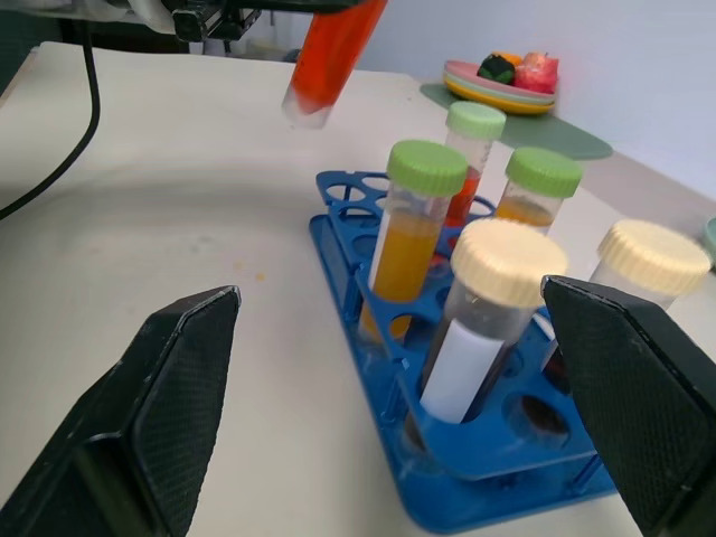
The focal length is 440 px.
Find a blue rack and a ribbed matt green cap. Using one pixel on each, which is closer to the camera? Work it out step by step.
Blue rack: at (493, 469), depth ~ 15.6 cm
Ribbed matt green cap: at (429, 168), depth ~ 17.9 cm
Compare the depths: 15.6 < 17.9
Closer: blue rack
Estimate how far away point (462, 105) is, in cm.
26.9
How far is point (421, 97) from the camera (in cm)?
74.0
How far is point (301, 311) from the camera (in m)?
0.27
